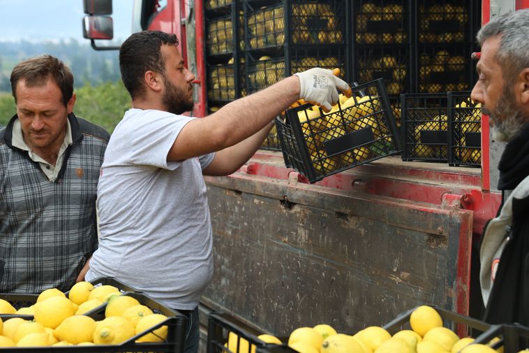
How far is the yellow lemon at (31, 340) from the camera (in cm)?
214.6
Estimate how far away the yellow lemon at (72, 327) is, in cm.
224.4
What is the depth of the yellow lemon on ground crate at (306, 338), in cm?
200.2
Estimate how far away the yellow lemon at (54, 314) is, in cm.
241.8
